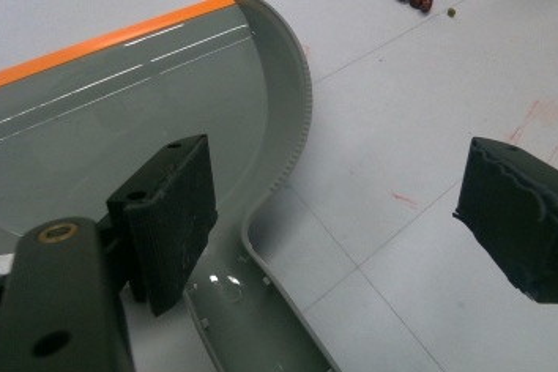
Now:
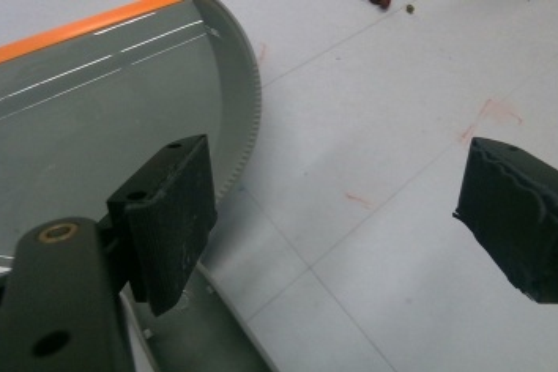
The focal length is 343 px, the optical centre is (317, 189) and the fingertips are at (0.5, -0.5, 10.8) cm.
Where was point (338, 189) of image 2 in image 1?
[384, 189]
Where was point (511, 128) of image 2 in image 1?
out of view
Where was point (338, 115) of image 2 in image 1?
[382, 116]
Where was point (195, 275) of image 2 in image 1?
[246, 268]
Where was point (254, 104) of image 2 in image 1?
[304, 105]
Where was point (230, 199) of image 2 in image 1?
[278, 197]
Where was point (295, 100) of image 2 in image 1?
[339, 100]
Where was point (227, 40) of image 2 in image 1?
[272, 41]
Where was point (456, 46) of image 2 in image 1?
[499, 48]
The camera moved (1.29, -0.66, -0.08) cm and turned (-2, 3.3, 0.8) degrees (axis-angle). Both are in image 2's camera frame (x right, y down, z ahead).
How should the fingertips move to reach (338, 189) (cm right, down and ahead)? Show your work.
Match in image 1: (384, 189)
Lens distortion: small
Without the rotation = (384, 189) rotated by (2, -3.3, -0.8) degrees = (364, 176)
Shift in x = 364 - 338 = 26 px
Pixels from centre = 364 - 317 = 47 px
Depth = (focal length × move right - pixels from centre × move ahead) / shift = (343 × 1.29 - 47 × (-0.08)) / 26 = (442.47 - (-3.76)) / 26 = 446.23 / 26 = 17.2 cm
Right of the camera = (x - centre x) × depth / focal length = (338 - 317) × 17.2 / 343 = 1.1 cm
Down from the camera = (y - centre y) × depth / focal length = (189 - 189) × 17.2 / 343 = 0.0 cm
Offset = (right, down, depth) - fingertips = (1.1, 0.0, 17.2) - (0.5, -0.5, 10.8) = (0.6, 0.5, 6.4) cm
Would closing now pinch that exact spot? no
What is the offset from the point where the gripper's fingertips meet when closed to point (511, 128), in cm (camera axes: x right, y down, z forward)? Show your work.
Match in image 1: out of view, so can't triangulate
Depth ≈ 20.4 cm
Right of the camera ≈ 11.7 cm
Down from the camera ≈ -3.7 cm
Offset = (right, down, depth) - fingertips = (11.7, -3.7, 20.4) - (0.5, -0.5, 10.8) = (11.2, -3.2, 9.6) cm
Would closing now pinch that exact spot? no
